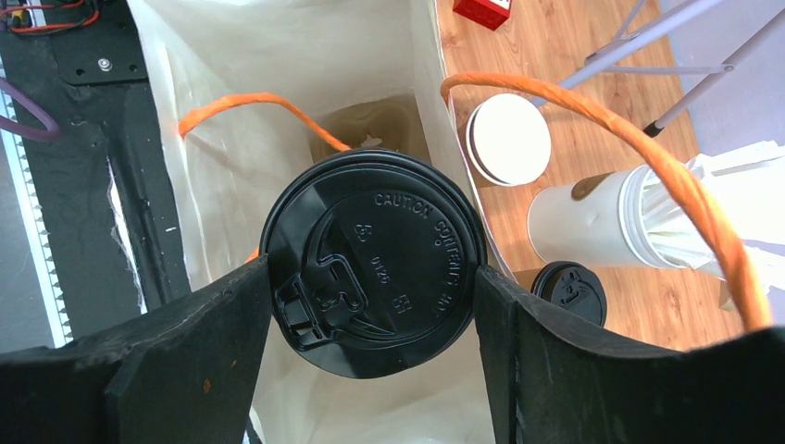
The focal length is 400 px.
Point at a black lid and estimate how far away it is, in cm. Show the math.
Pixel: (374, 236)
Endpoints: (352, 152), (400, 370)
Size in pixels = √((400 − 352)² + (370 − 152)²) = 223 px
True size ≈ 8.2 cm
Depth = focal length × true size / size in pixels = 400 × 8.2 / 223 = 14.7 cm
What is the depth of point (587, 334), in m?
0.079
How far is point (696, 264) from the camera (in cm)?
32.3
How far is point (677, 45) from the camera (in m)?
0.643
